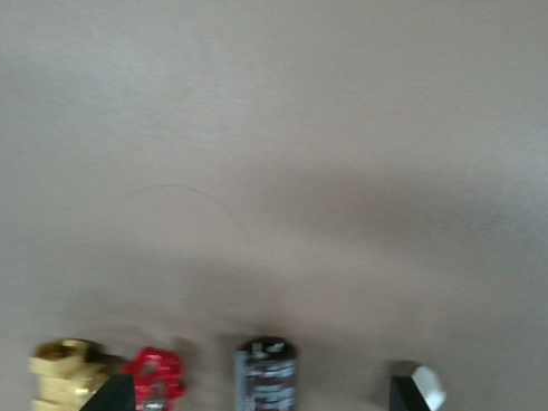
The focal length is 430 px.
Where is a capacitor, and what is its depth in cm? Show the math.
Location: (265, 395)
Edges: (236, 393), (296, 393)
Apparent size = 296 - 236 = 60 px
Actual size ≈ 2.9 cm
Distance = focal length × actual size / apparent size = 430 × 2.9 / 60 = 20.8 cm
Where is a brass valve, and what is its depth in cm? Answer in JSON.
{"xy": [64, 384], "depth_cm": 20.9}
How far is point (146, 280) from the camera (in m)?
0.22
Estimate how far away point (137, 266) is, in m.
0.22
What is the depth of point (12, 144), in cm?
21.0
